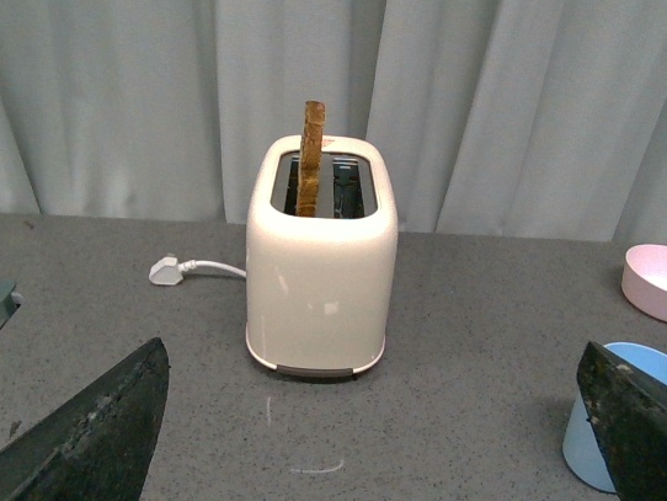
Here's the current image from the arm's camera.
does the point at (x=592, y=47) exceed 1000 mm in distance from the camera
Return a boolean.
False
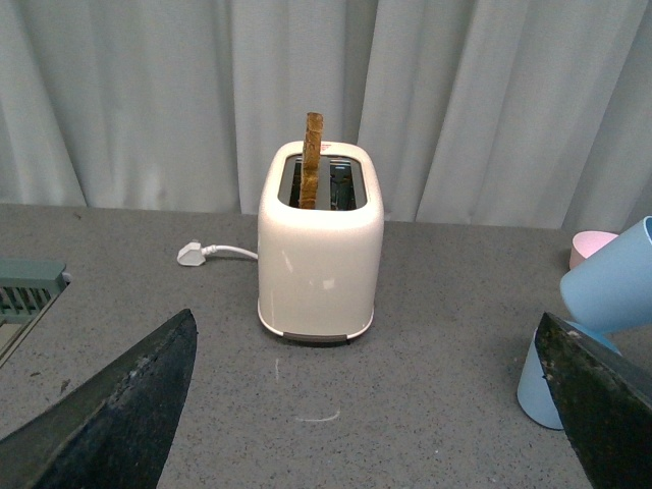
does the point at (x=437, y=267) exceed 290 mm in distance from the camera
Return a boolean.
True
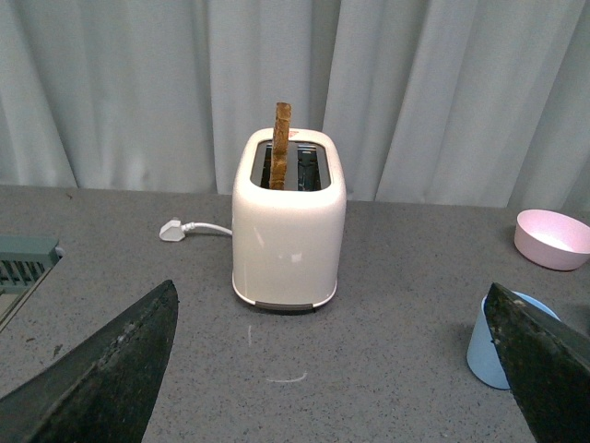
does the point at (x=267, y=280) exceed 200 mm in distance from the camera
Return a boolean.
True
